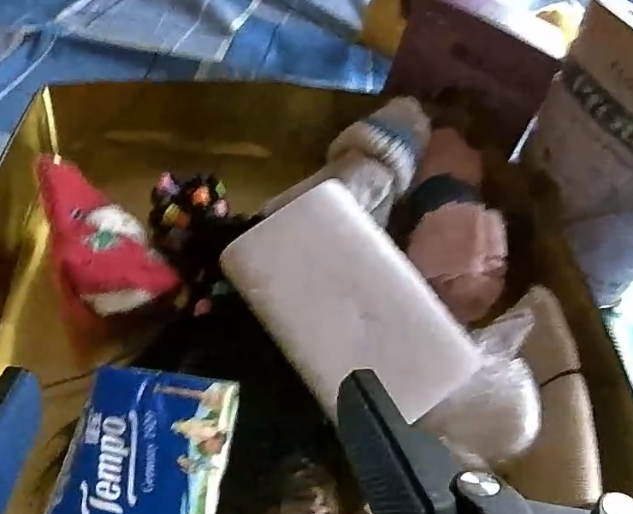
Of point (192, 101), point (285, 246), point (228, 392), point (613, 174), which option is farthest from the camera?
point (192, 101)

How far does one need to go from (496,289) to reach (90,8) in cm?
44.7

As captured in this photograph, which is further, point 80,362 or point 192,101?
point 192,101

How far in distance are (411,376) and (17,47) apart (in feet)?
1.31

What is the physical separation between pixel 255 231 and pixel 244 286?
2.2 cm

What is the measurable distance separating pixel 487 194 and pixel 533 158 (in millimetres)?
41

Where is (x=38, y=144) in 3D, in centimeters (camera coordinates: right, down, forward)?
(-15.3, -6.3, 25.7)

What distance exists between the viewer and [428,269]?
0.25 meters

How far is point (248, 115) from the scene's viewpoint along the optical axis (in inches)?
12.17

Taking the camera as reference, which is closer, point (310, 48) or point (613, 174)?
point (613, 174)

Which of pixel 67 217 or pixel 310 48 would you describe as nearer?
pixel 67 217

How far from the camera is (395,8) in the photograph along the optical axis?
0.48 meters

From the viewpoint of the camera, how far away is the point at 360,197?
26.8 cm

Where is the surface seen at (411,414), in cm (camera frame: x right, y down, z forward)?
(3.6, 5.5, 18.0)

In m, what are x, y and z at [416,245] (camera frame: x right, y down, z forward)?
(0.051, -0.005, 0.266)

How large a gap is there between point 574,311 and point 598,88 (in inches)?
4.70

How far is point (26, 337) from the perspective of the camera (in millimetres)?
207

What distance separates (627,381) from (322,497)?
141 millimetres

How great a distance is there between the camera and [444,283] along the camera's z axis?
0.25m

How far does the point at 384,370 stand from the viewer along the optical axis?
184 millimetres

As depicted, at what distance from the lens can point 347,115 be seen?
32.1 cm

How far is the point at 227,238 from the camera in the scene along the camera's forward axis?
23.0 cm

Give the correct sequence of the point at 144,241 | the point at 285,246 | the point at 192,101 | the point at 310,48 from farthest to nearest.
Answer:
1. the point at 310,48
2. the point at 192,101
3. the point at 144,241
4. the point at 285,246
